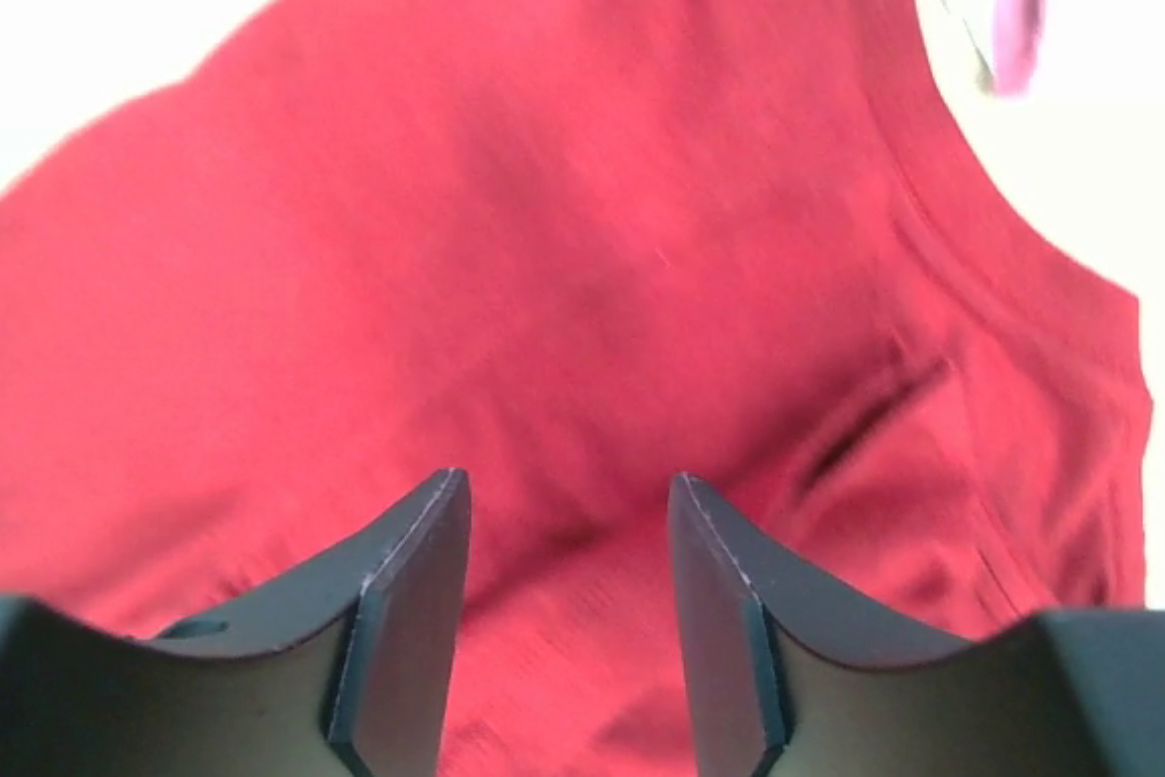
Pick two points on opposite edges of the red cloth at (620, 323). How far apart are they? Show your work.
True size ≈ 30.4 cm
Edges: (13, 588), (979, 168)
Apparent size = √((979 - 13)² + (588 - 168)²) = 1053 px
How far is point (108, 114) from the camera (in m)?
0.22
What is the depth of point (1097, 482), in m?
0.19
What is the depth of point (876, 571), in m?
0.18
